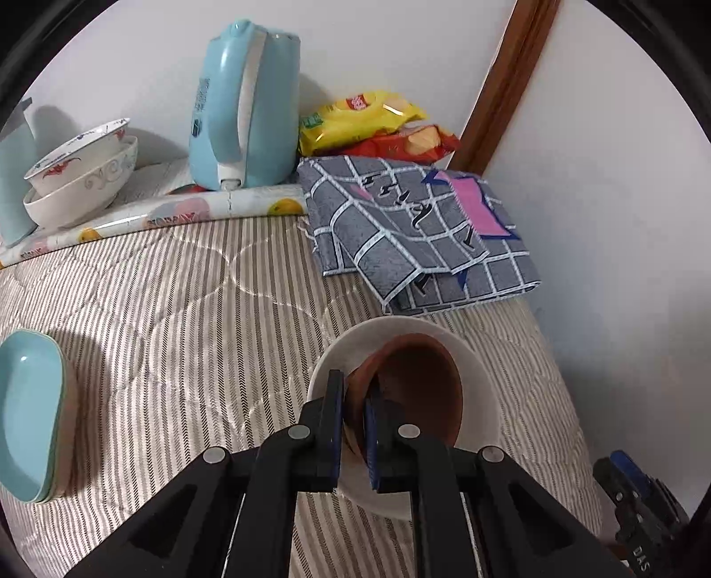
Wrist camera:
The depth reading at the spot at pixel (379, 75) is 12.8 inches.
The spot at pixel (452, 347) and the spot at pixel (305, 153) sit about 11.8 inches from each other.
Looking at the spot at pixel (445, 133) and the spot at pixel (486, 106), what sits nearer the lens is the spot at pixel (445, 133).
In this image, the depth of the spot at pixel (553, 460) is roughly 7.6 inches.
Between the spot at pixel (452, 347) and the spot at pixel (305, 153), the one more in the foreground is the spot at pixel (452, 347).
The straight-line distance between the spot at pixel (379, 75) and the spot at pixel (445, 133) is 6.6 inches.
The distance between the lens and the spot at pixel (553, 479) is 7.1 inches.
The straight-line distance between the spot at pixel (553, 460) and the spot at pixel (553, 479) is 0.9 inches.
